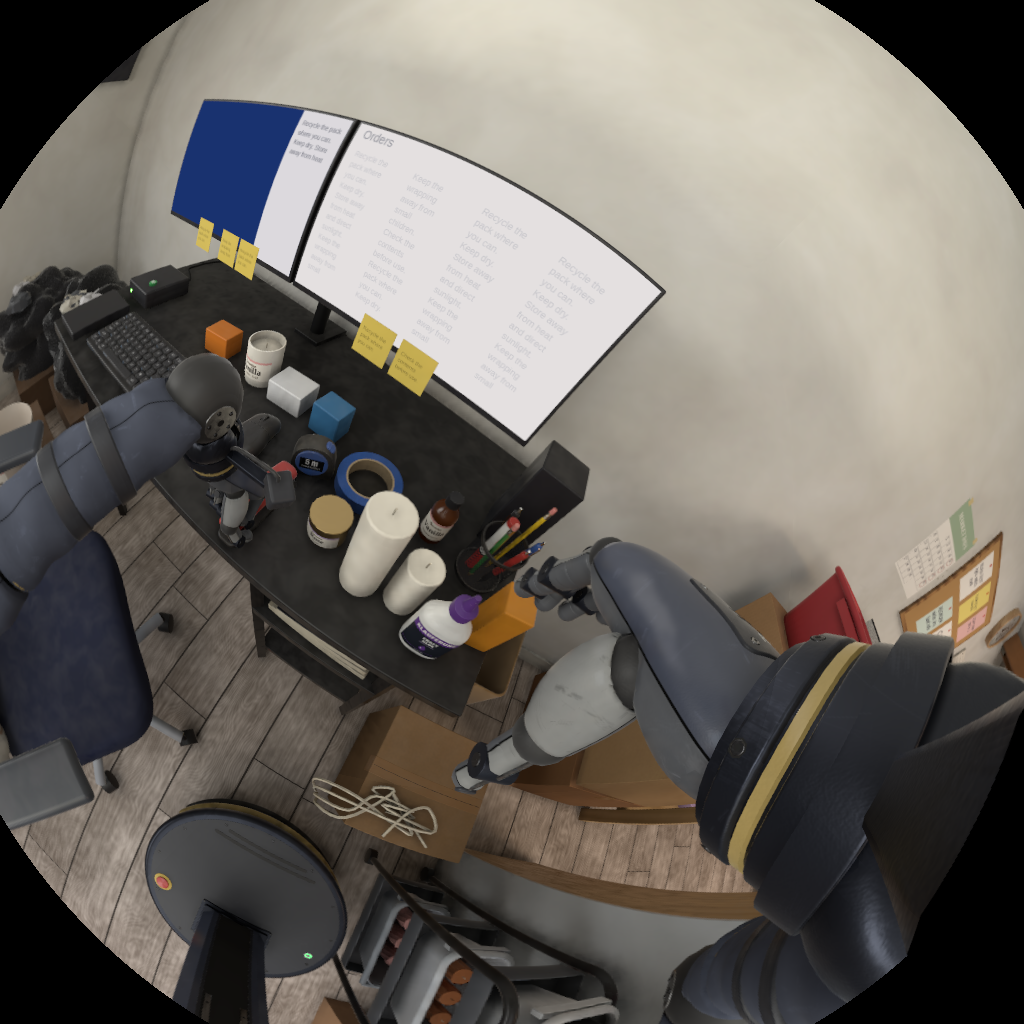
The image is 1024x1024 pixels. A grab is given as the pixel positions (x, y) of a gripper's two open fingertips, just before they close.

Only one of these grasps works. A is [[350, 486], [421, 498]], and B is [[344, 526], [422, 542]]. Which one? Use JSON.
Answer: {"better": "B", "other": "misses"}

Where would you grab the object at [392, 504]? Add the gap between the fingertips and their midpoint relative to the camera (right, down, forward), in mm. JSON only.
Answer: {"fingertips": [[354, 509], [416, 545]], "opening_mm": 79, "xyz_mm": [-138, 17, 374]}

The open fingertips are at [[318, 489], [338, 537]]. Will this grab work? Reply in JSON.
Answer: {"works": false, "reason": "finger_hits_object"}

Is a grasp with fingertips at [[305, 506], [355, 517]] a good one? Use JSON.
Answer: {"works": true}

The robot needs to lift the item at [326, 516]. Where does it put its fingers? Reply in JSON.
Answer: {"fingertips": [[298, 528], [357, 529]]}

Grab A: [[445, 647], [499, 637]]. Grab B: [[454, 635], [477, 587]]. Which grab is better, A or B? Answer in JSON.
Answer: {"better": "B", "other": "misses"}

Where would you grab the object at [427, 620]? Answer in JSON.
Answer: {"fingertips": [[447, 588], [483, 627]]}

